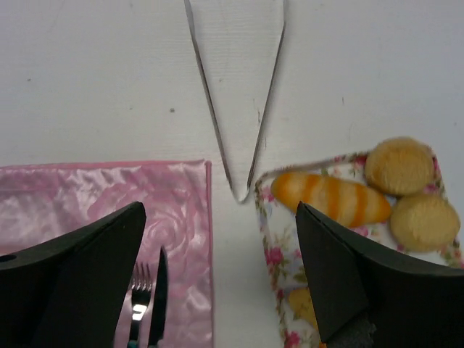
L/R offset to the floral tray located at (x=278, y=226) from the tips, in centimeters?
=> Roughly 6.0 cm right.
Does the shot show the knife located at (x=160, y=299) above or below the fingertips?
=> The knife located at (x=160, y=299) appears below the fingertips in the shot.
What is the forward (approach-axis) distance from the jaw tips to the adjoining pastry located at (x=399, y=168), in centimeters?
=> The adjoining pastry located at (x=399, y=168) is 11.6 cm ahead.
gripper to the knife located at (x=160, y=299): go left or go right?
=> I'd say left.
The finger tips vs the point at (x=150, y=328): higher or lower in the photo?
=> The finger tips are higher in the photo.
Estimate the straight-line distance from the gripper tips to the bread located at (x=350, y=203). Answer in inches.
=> Roughly 7.9 in.
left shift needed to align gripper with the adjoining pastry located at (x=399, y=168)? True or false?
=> false
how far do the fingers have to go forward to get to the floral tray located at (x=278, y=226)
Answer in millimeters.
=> That'd be 89 mm.
